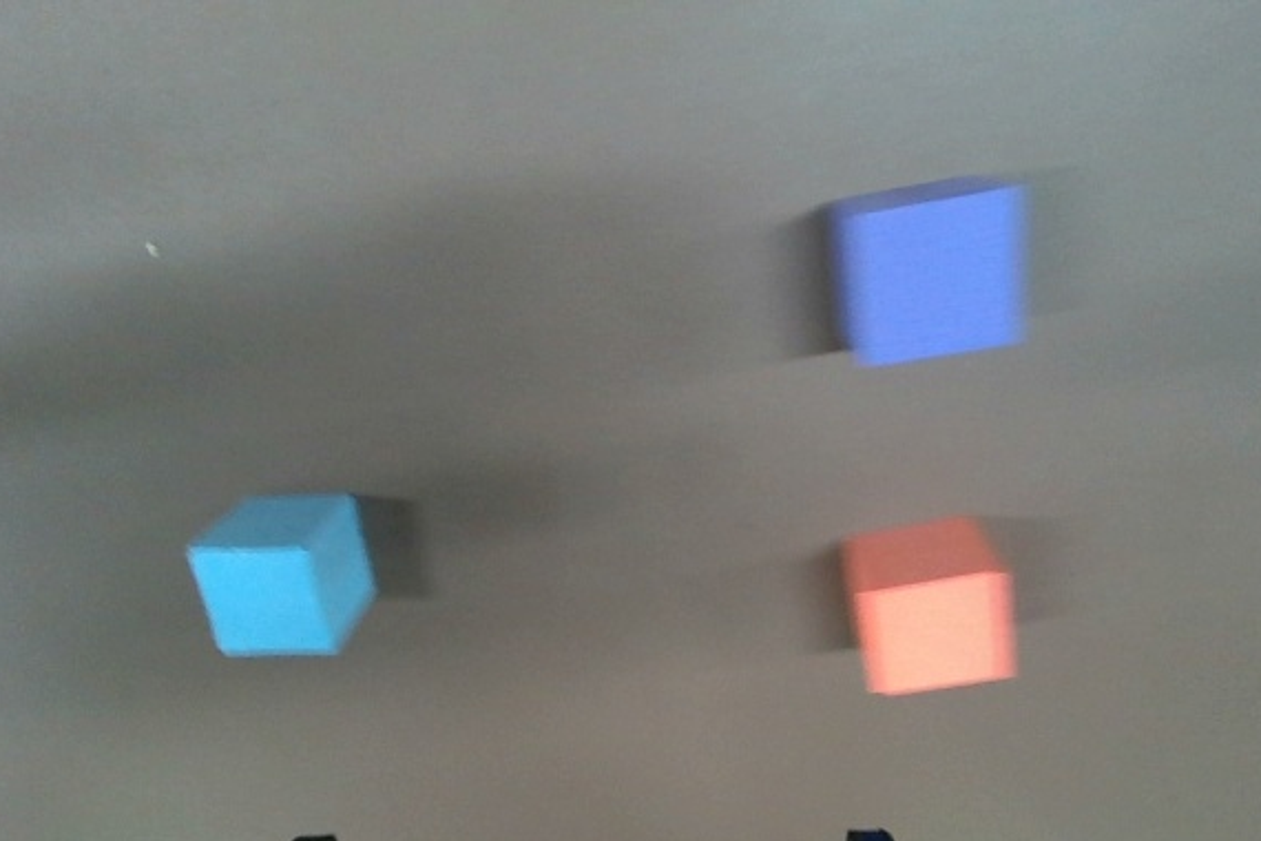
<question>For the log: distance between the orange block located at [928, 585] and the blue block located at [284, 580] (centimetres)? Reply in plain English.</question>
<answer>Roughly 30.2 cm in a straight line.</answer>
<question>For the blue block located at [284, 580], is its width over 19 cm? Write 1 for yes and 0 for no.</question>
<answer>0</answer>
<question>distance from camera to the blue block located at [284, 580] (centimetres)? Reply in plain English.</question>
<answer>It's 40.6 cm away.</answer>
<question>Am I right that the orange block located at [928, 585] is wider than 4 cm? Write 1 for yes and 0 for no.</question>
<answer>1</answer>
